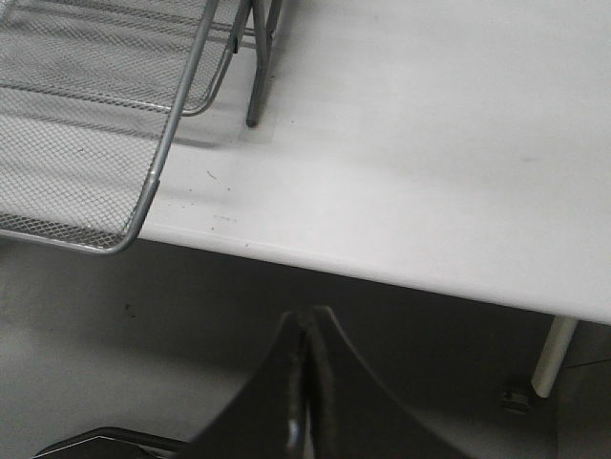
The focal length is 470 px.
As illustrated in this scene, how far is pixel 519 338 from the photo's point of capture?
3.508ft

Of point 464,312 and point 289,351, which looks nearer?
point 289,351

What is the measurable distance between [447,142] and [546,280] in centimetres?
13.9

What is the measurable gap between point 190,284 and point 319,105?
830mm

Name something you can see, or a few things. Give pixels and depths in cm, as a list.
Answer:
- rack [96, 125]: 42.5 cm

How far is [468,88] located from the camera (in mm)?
436

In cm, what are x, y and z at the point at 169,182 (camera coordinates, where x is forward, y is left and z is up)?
(40.4, 11.4, 3.1)

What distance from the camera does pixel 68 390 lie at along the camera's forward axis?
3.534 feet

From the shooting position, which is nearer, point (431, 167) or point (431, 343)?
point (431, 167)

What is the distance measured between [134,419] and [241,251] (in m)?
0.846

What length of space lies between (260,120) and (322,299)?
2.505ft

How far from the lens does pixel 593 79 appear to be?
1.437ft

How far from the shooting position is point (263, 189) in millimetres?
400

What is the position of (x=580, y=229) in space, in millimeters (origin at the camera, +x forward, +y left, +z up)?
(381, -224, -9)

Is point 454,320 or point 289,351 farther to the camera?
point 454,320

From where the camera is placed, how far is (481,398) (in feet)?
3.364

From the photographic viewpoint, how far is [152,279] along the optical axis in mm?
1174

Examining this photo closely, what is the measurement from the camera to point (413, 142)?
41.5cm
